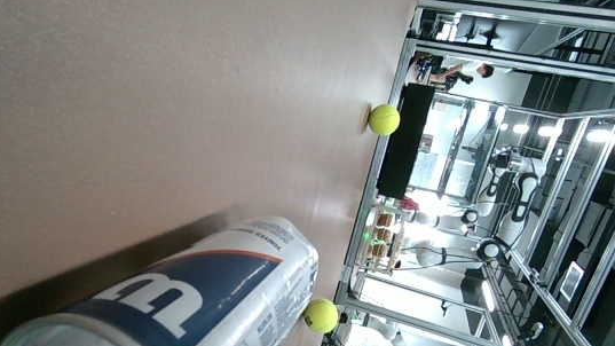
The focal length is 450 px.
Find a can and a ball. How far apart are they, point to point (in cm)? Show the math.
Can: pixel (188, 329), depth ≈ 15.0 cm
Ball: pixel (384, 119), depth ≈ 96.4 cm
Gap across the image ≈ 42.5 cm
Depth gap = 96.4 − 15.0 = 81.4 cm
Distance = √(gap across the image² + depth gap²) = √(42.5² + 81.4²) = 91.8 cm
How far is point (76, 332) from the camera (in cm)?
17.1
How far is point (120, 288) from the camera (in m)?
0.161
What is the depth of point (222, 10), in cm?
22.8
